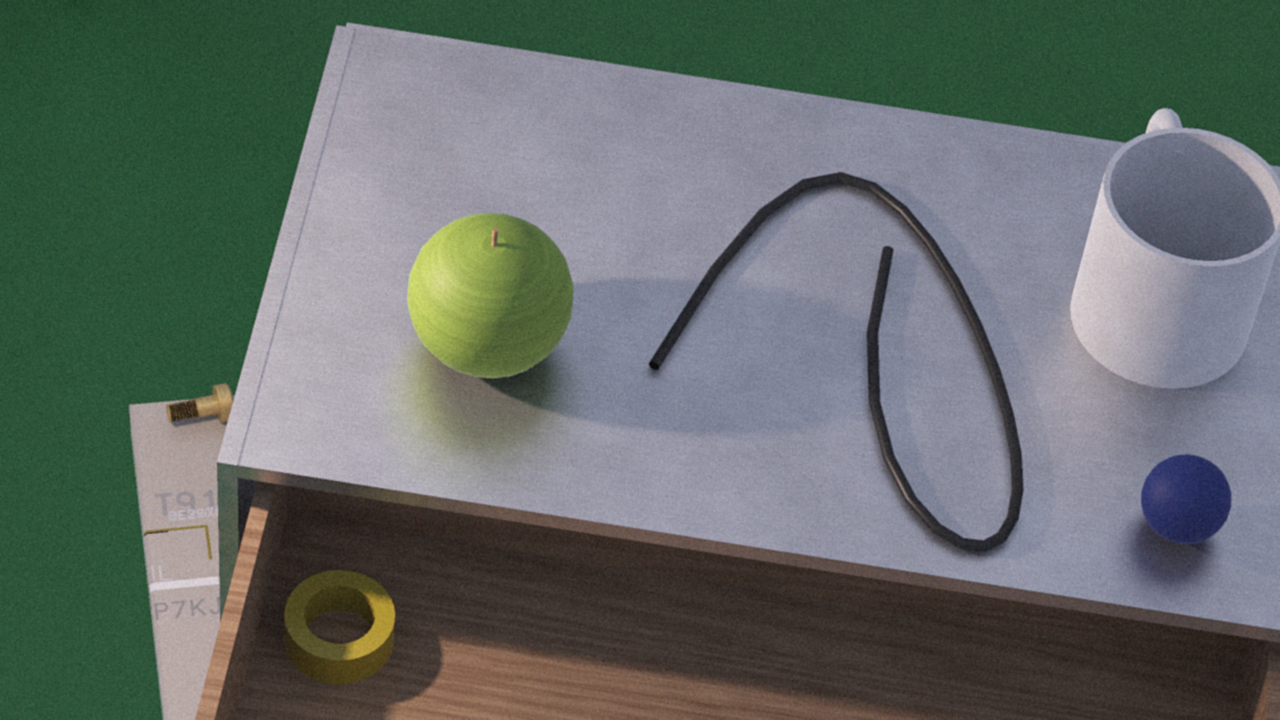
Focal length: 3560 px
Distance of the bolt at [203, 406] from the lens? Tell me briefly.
Approximately 2.12 m.
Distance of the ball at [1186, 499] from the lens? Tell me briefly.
Approximately 1.56 m.
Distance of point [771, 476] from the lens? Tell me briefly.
Approximately 1.59 m.
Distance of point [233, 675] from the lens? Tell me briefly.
Approximately 1.56 m.
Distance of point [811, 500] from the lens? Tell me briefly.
Approximately 1.58 m.
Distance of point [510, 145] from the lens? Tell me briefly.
Approximately 1.71 m.
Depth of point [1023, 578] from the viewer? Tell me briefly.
1.57 m or so.
